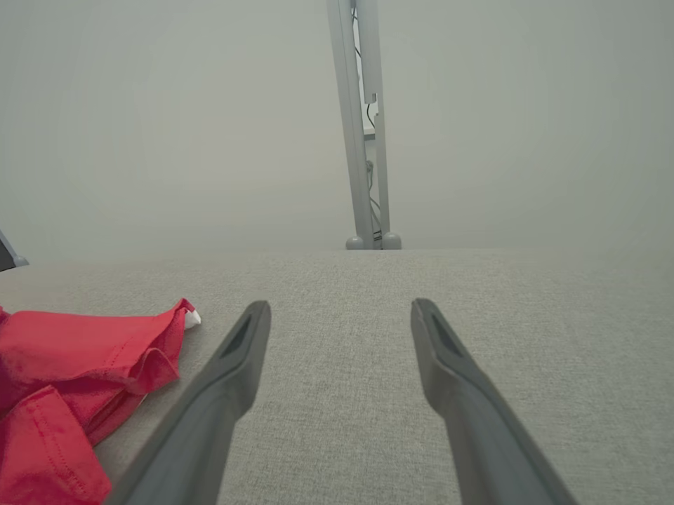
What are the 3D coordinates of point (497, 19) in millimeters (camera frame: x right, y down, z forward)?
(232, -338, 518)

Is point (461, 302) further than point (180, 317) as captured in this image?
Yes

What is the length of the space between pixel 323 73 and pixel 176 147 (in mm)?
323

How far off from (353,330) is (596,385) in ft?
0.517

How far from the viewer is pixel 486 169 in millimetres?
615

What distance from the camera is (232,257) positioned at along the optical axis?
42.9 centimetres

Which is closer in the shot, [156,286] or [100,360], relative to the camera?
[100,360]

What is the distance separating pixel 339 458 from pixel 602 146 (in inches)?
25.13

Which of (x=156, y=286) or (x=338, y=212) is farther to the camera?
(x=338, y=212)

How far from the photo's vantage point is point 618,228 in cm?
61.1

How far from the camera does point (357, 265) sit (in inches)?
14.56

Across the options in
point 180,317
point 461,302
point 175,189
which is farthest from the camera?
point 175,189

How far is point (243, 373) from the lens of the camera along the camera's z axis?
0.254 feet

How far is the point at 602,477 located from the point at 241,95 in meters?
0.680

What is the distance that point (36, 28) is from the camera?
24.93 inches

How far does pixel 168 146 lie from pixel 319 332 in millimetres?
603

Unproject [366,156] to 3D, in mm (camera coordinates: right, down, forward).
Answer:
(53, -177, 653)

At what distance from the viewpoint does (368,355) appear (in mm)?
236

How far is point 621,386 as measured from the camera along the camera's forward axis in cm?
19.2

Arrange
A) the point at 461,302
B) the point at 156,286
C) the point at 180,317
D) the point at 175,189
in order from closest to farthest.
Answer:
the point at 180,317
the point at 461,302
the point at 156,286
the point at 175,189

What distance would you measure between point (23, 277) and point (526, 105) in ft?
2.606

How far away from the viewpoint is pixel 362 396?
0.205m

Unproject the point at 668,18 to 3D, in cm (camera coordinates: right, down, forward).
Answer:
(45.4, -32.3, 47.1)
